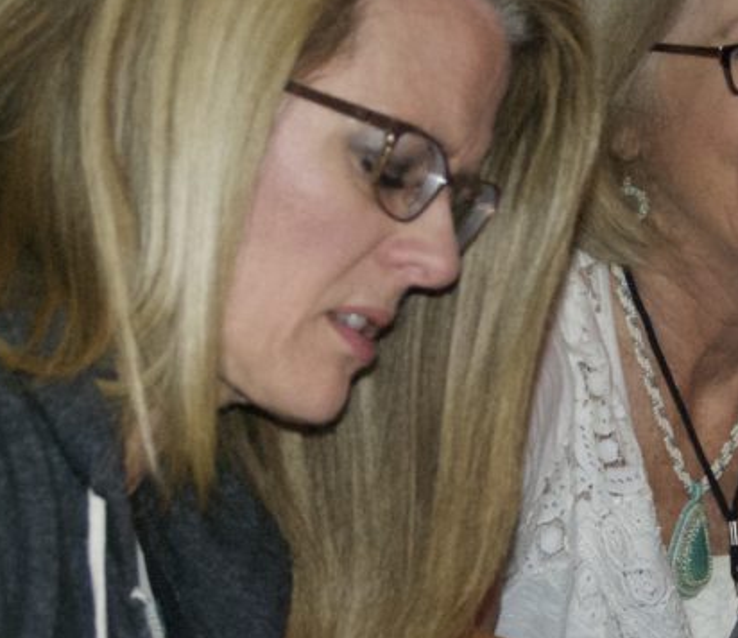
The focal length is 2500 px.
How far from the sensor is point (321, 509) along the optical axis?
1.64 metres

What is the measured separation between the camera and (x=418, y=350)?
5.38 feet

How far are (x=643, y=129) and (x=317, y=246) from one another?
2.79ft

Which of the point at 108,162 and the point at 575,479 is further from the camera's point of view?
the point at 575,479

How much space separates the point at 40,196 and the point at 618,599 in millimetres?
887

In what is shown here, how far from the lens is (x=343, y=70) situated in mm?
1317

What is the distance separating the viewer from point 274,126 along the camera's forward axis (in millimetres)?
1289

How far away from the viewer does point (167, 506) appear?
1.46m

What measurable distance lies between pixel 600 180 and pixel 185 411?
2.92 ft

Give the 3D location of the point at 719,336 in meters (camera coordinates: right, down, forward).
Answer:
(0.30, 0.01, 2.16)

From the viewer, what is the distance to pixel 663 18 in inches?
82.0

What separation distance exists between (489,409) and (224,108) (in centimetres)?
45

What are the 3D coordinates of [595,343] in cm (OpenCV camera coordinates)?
(19, 2, 211)

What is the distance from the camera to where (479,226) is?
1.47m

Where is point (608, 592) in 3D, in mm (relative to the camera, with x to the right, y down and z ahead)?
(197, 225, 2047)

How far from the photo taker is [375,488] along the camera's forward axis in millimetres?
1641

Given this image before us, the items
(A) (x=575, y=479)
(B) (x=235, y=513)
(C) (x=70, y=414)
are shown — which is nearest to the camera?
(C) (x=70, y=414)

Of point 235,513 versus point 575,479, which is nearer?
point 235,513

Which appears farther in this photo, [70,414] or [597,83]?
[597,83]

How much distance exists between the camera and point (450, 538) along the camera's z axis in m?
1.64

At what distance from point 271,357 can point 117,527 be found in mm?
127

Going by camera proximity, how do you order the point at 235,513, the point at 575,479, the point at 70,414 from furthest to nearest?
the point at 575,479
the point at 235,513
the point at 70,414

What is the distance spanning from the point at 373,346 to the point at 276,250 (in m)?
0.16
